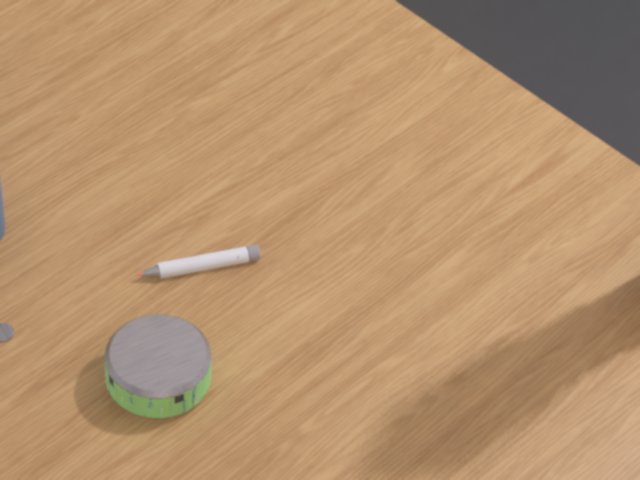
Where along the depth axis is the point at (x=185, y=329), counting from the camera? 4.8 feet
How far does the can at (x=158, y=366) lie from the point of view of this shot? 4.7 feet
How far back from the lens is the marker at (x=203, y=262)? 5.0 feet
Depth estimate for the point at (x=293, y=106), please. 5.5 feet
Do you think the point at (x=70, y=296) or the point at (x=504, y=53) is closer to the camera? the point at (x=70, y=296)
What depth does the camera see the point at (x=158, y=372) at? 4.7 feet
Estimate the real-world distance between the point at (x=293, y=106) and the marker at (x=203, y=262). 0.7 feet
